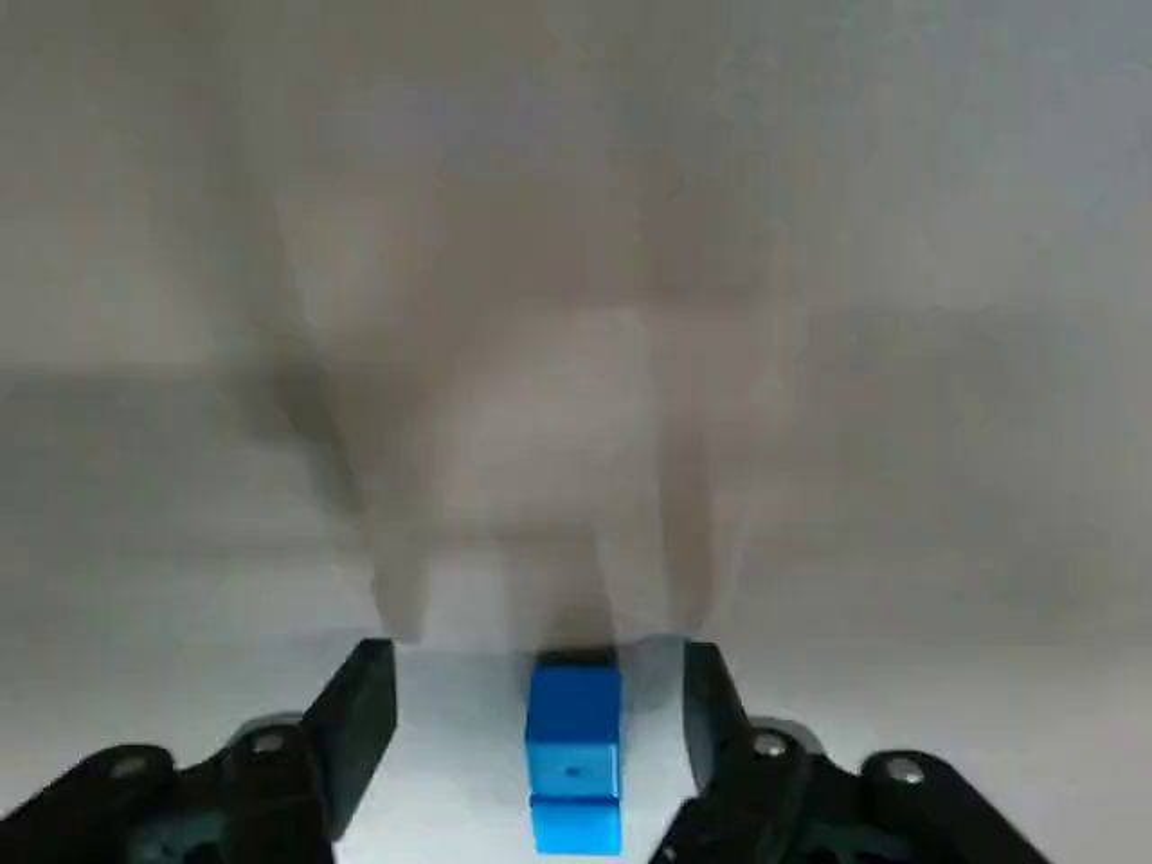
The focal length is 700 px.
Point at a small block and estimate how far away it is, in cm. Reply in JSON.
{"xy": [566, 827], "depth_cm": 14.5}
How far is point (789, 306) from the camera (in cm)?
11.7
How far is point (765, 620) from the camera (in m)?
0.15
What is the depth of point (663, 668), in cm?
15.2
